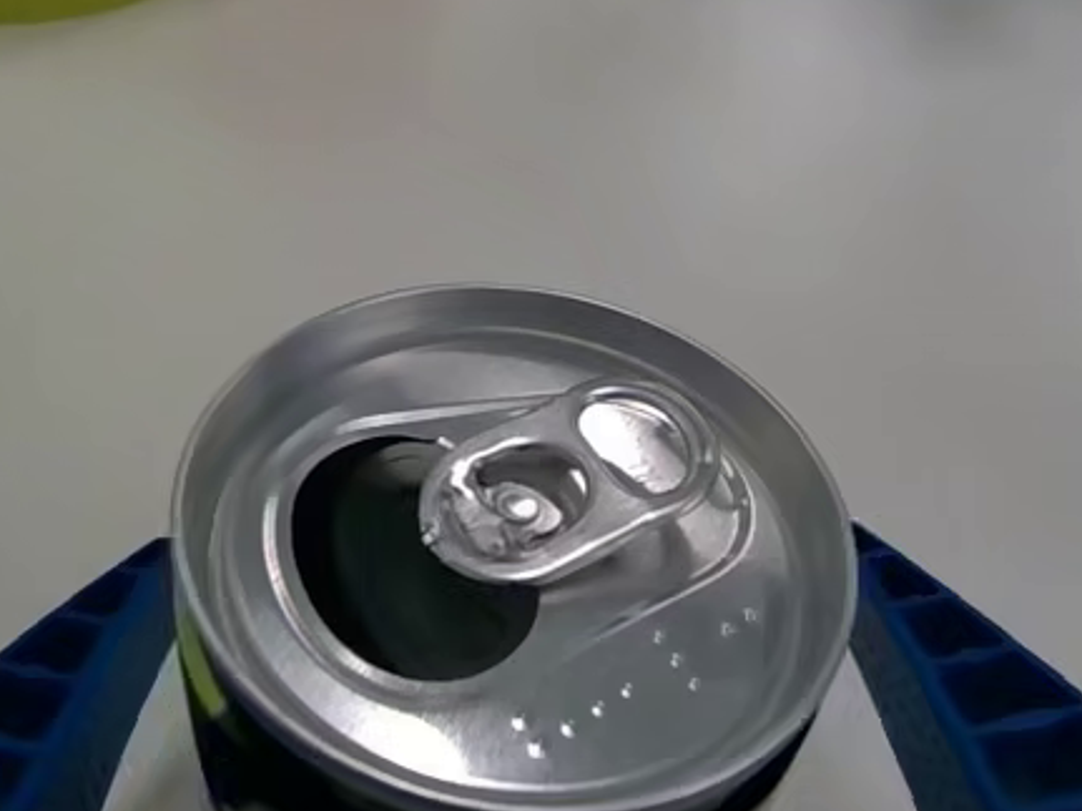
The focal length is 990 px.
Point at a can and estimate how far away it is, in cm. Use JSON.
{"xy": [480, 681], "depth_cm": 6.6}
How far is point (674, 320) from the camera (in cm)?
27.6
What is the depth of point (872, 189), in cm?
35.8
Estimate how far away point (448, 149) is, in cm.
34.3
